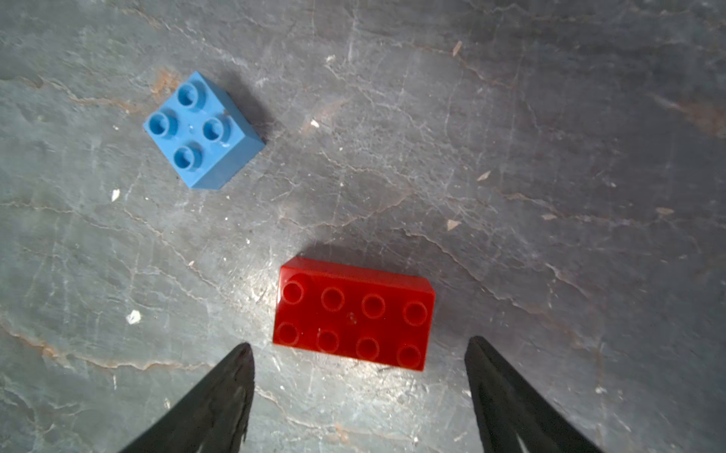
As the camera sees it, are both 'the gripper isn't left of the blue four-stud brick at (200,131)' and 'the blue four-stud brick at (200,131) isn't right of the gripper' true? yes
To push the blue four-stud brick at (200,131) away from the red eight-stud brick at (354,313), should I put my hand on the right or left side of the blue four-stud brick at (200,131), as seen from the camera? right
